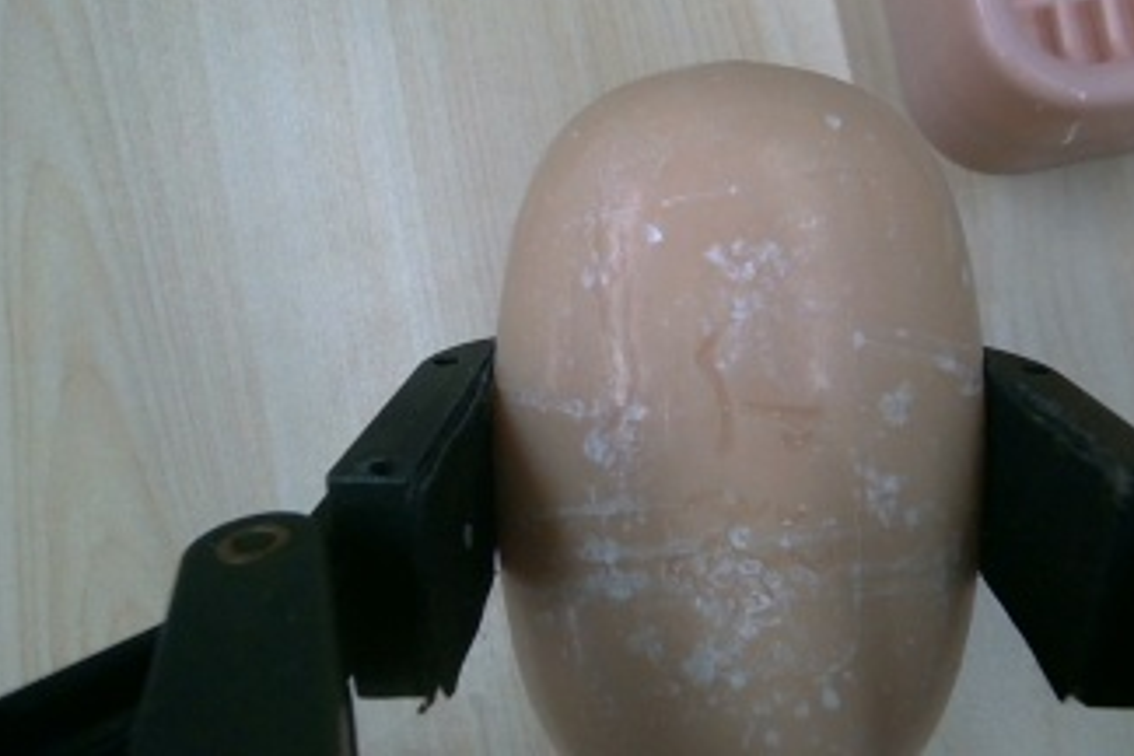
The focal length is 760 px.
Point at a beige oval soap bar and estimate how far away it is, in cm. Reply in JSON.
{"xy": [740, 418], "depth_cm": 7.2}
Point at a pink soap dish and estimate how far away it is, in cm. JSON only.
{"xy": [1104, 33], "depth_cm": 12.6}
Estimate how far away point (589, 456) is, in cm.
7.5
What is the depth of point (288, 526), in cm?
6.5
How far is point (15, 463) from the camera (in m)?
0.159
